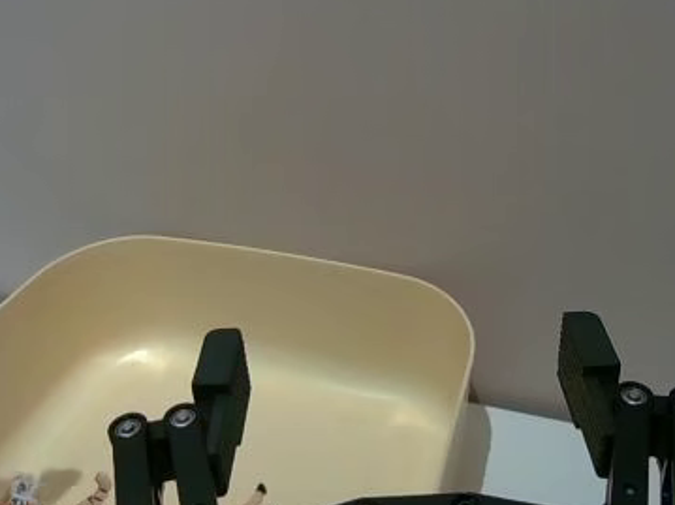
i need the depth for the spot at x=166, y=397
17.4 inches
As seen in the photo, which lies farther from the camera: the spot at x=207, y=423 or the spot at x=64, y=380?
the spot at x=64, y=380
Estimate the distance from the camera to the spot at x=412, y=198.
13.6 inches
Give the depth of the spot at x=177, y=220 relative to the camera.
16.5 inches
From this vantage point, how far off is the spot at x=303, y=363?
17.0 inches
Please estimate how far the spot at x=252, y=291 lies from the spot at x=303, y=363.
2.0 inches
How far do you reckon the spot at x=166, y=397 is from the spot at x=412, y=198?
7.8 inches
Give the 3D distance separating the spot at x=177, y=220 and the spot at x=64, y=380.
4.5 inches
